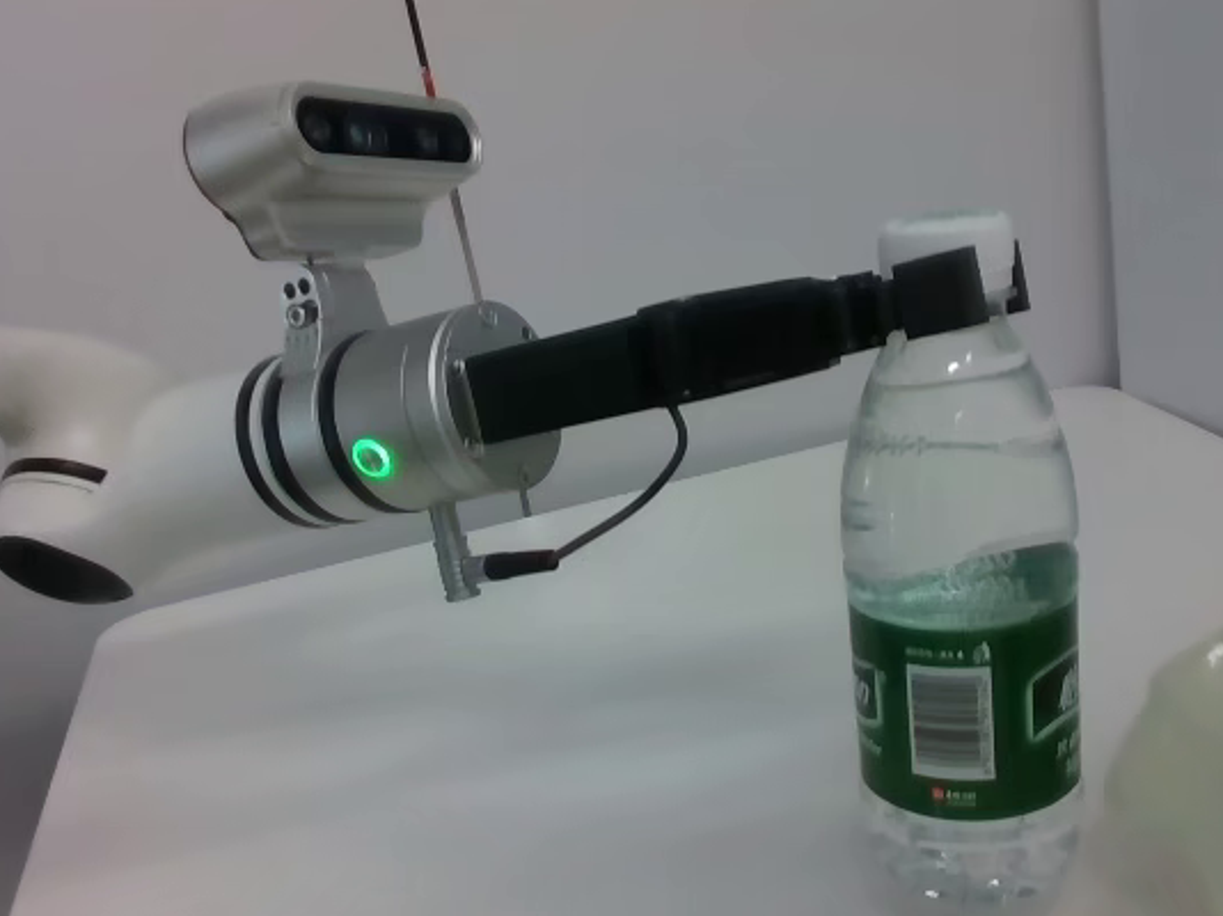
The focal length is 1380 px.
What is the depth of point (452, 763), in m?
0.555
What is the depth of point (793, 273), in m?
0.777
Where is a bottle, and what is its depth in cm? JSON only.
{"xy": [956, 475], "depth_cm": 34.9}
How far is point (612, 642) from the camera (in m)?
0.628
